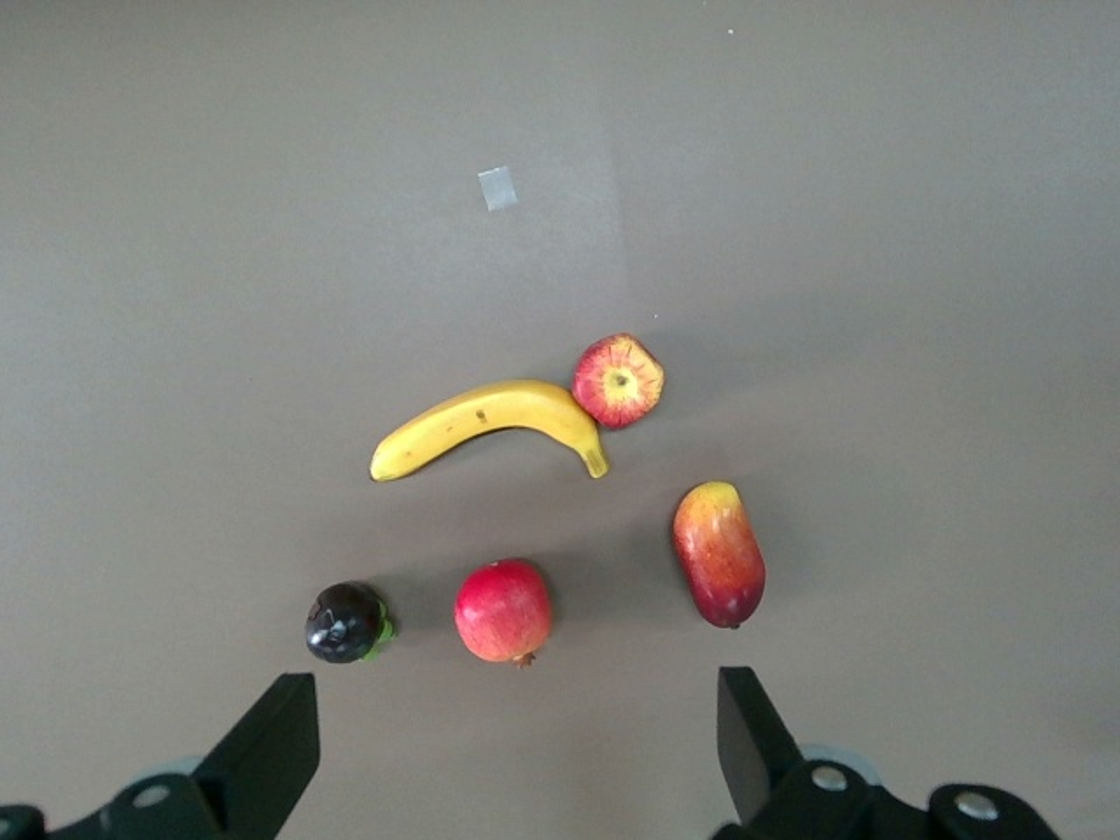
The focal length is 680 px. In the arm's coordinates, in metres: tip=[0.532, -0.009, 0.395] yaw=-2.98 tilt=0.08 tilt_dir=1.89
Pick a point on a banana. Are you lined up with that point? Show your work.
Banana: pixel (492, 422)
Where the gripper would land: (546, 428)
Error right in the picture ≈ -0.042 m
Error up in the picture ≈ 0.006 m
Picture right, in the arm's axes = (cos(yaw), sin(yaw)) = (cos(-2.98), sin(-2.98)) = (-0.987, -0.161)
Picture up, in the arm's axes = (-sin(yaw), cos(yaw)) = (0.161, -0.987)
Move = error right · picture right + error up · picture up = -0.042 · (-0.987, -0.161) + 0.006 · (0.161, -0.987) = (0.042, 0.001) m
Target = tip + move = (0.532, -0.009) + (0.042, 0.001) = (0.574, -0.008) m
Distance to move = √(0.042² + 0.001²) = 0.042 m
Lined up (within 0.02 m)? 0.042 ≥ 0.02, so no
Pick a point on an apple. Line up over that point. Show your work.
Apple: pixel (616, 378)
Where the gripper would land: (546, 428)
Error right in the picture ≈ 0.053 m
Error up in the picture ≈ 0.040 m
Picture right, in the arm's axes = (cos(yaw), sin(yaw)) = (cos(-2.98), sin(-2.98)) = (-0.987, -0.161)
Picture up, in the arm's axes = (-sin(yaw), cos(yaw)) = (0.161, -0.987)
Move = error right · picture right + error up · picture up = 0.053 · (-0.987, -0.161) + 0.040 · (0.161, -0.987) = (-0.046, -0.048) m
Target = tip + move = (0.532, -0.009) + (-0.046, -0.048) = (0.486, -0.057) m
Distance to move = √((-0.046)² + (-0.048)²) = 0.066 m
Lined up already (within 0.02 m)? 0.066 ≥ 0.02, so no
